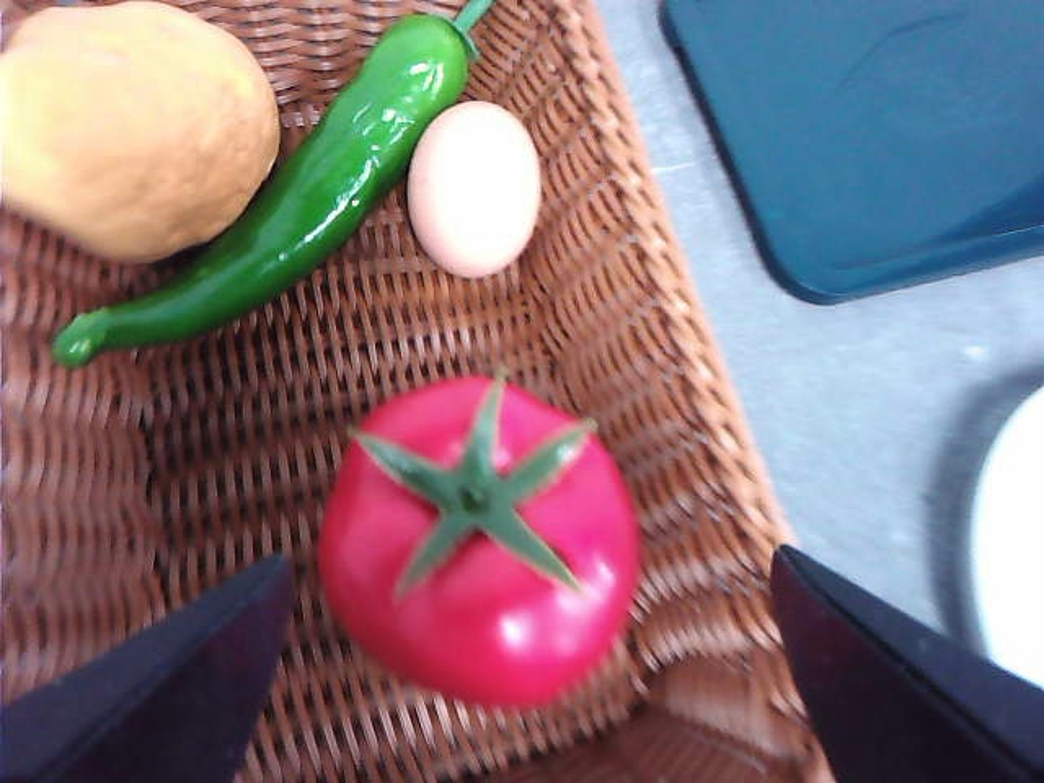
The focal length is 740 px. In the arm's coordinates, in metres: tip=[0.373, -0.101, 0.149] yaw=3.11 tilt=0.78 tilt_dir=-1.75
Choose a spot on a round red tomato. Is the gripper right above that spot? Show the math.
Round red tomato: at (477, 547)
Going straight down, the gripper lands at: (511, 607)
Gap right in the image ≈ -0.007 m
Gap up in the image ≈ 0.013 m
Image right, in the arm's axes = (cos(yaw), sin(yaw)) = (cos(3.11), sin(3.11)) = (-1.000, 0.032)
Image up, in the arm's axes = (-sin(yaw), cos(yaw)) = (-0.032, -1.000)
Move = gap right × image right + gap up × image up = -0.007 × (-1.000, 0.032) + 0.013 × (-0.032, -1.000) = (0.007, -0.013) m
Target = tip + move = (0.373, -0.101) + (0.007, -0.013) = (0.380, -0.114) m
Length of the move = √(0.007² + (-0.013)²) = 0.015 m
Lined up (within 0.02 m)? 0.015 < 0.02, so yes
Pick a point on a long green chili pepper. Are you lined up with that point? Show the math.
Long green chili pepper: at (286, 203)
Going straight down, the gripper lands at: (511, 607)
Gap right in the image ≈ -0.068 m
Gap up in the image ≈ 0.127 m
Image right, in the arm's axes = (cos(yaw), sin(yaw)) = (cos(3.11), sin(3.11)) = (-1.000, 0.032)
Image up, in the arm's axes = (-sin(yaw), cos(yaw)) = (-0.032, -1.000)
Move = gap right × image right + gap up × image up = -0.068 × (-1.000, 0.032) + 0.127 × (-0.032, -1.000) = (0.064, -0.129) m
Target = tip + move = (0.373, -0.101) + (0.064, -0.129) = (0.437, -0.230) m
Length of the move = √(0.064² + (-0.129)²) = 0.144 m
Lined up (within 0.02 m)? 0.144 ≥ 0.02, so no
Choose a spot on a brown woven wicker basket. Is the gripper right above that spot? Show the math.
Brown woven wicker basket: at (653, 349)
Going straight down, the gripper lands at: (511, 607)
Gap right in the image ≈ 0.045 m
Gap up in the image ≈ 0.076 m
Image right, in the arm's axes = (cos(yaw), sin(yaw)) = (cos(3.11), sin(3.11)) = (-1.000, 0.032)
Image up, in the arm's axes = (-sin(yaw), cos(yaw)) = (-0.032, -1.000)
Move = gap right × image right + gap up × image up = 0.045 × (-1.000, 0.032) + 0.076 × (-0.032, -1.000) = (-0.047, -0.075) m
Target = tip + move = (0.373, -0.101) + (-0.047, -0.075) = (0.326, -0.176) m
Length of the move = √((-0.047)² + (-0.075)²) = 0.089 m
Lined up (within 0.02 m)? 0.089 ≥ 0.02, so no
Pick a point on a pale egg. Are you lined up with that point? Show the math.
Pale egg: at (475, 186)
Going straight down, the gripper lands at: (511, 607)
Gap right in the image ≈ -0.009 m
Gap up in the image ≈ 0.130 m
Image right, in the arm's axes = (cos(yaw), sin(yaw)) = (cos(3.11), sin(3.11)) = (-1.000, 0.032)
Image up, in the arm's axes = (-sin(yaw), cos(yaw)) = (-0.032, -1.000)
Move = gap right × image right + gap up × image up = -0.009 × (-1.000, 0.032) + 0.130 × (-0.032, -1.000) = (0.005, -0.130) m
Target = tip + move = (0.373, -0.101) + (0.005, -0.130) = (0.378, -0.231) m
Length of the move = √(0.005² + (-0.130)²) = 0.130 m
Lined up (within 0.02 m)? 0.130 ≥ 0.02, so no
